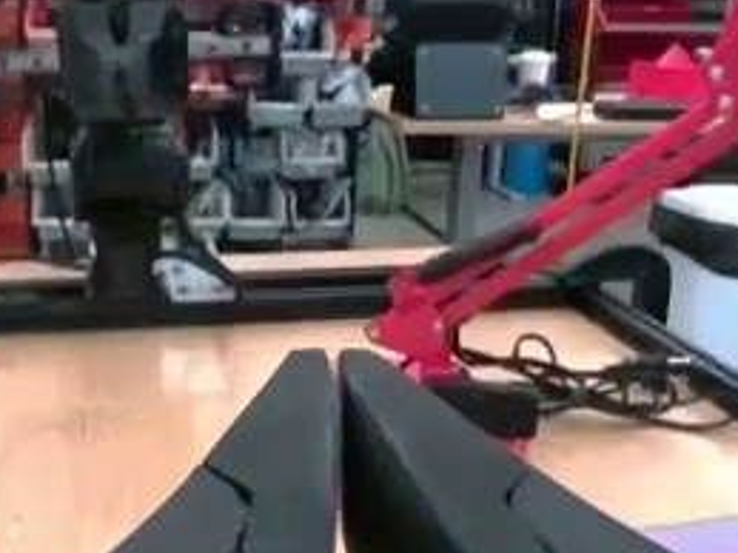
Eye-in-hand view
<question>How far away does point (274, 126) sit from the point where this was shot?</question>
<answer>~2.20 metres</answer>
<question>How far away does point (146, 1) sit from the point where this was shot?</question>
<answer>~0.50 metres</answer>
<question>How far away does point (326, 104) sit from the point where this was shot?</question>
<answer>~2.17 metres</answer>
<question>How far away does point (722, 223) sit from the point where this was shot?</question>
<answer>~2.10 metres</answer>
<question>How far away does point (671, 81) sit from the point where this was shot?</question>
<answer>~2.52 metres</answer>
